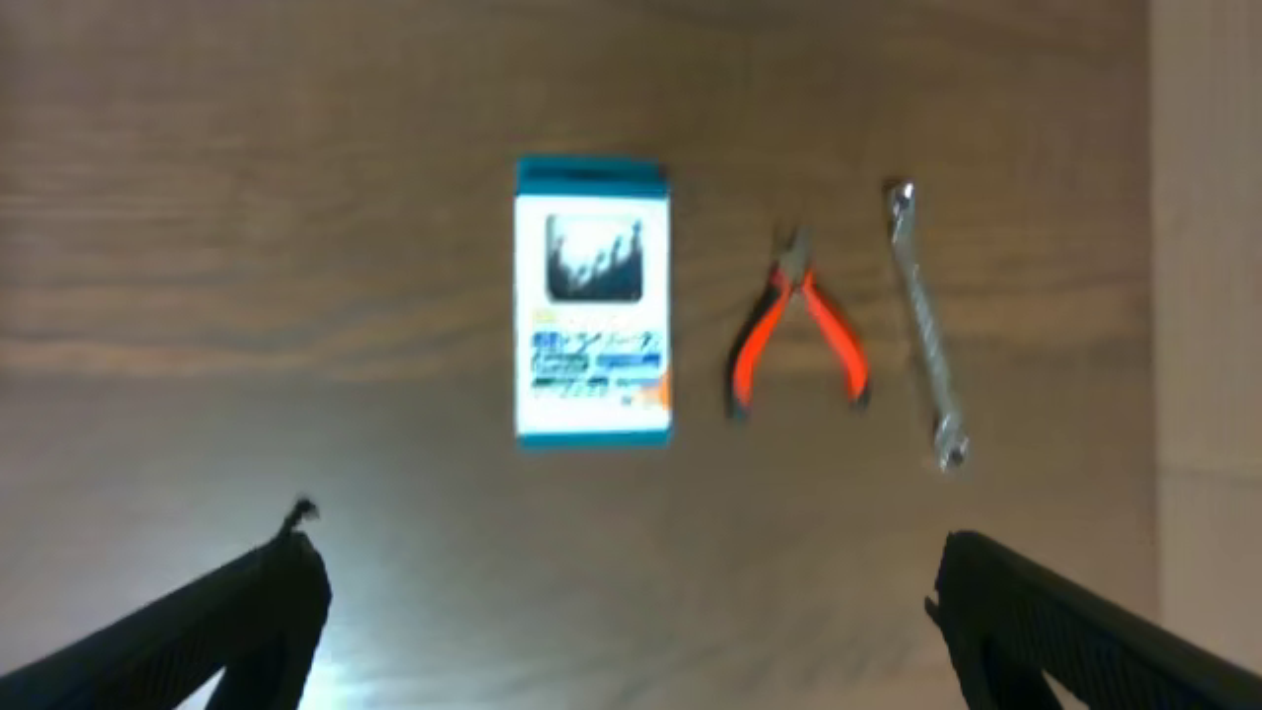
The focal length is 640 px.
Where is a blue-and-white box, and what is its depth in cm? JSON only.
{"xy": [594, 200], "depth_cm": 31.4}
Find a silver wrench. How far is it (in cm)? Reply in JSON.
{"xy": [949, 425], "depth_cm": 36.2}
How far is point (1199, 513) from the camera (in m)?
0.401
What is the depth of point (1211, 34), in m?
0.403
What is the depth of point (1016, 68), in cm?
38.3
